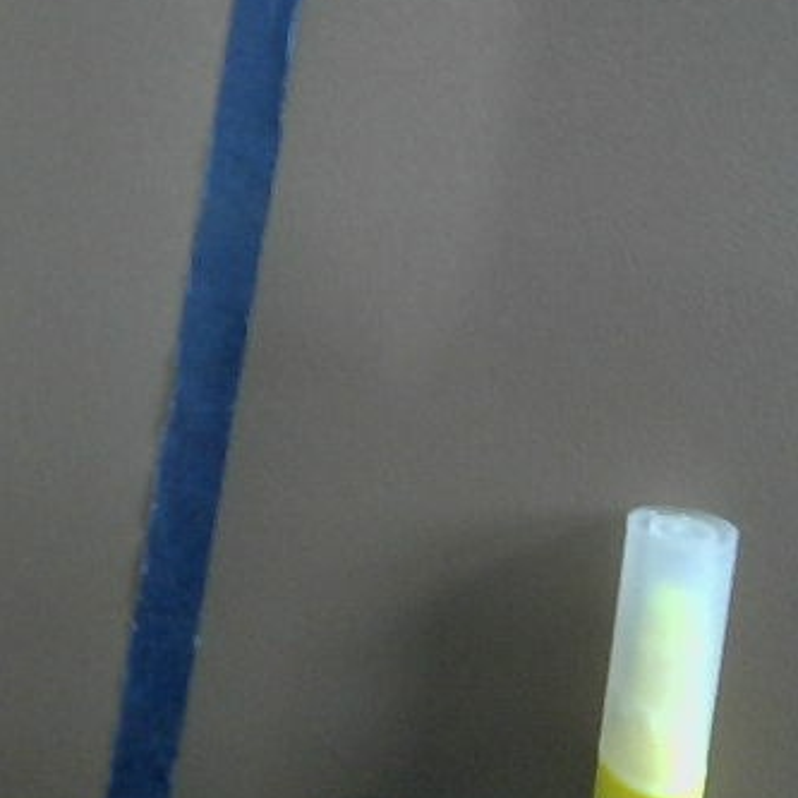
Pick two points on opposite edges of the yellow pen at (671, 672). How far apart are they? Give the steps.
Real size ≈ 1.5 cm
Edges: (610, 664), (717, 678)
Apparent size = √((717 − 610)² + (678 − 664)²) = 108 px
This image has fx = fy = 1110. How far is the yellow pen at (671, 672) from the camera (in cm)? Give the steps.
Distance = focal length × real size ÷ apparent size = 1110 × 1.5 ÷ 108 = 15.4 cm
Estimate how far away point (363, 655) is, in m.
0.165
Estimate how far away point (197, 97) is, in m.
0.158
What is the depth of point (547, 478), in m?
0.162
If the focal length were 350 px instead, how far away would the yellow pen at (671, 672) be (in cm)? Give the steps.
Distance = focal length × real size ÷ apparent size = 350 × 1.5 ÷ 108 = 4.9 cm
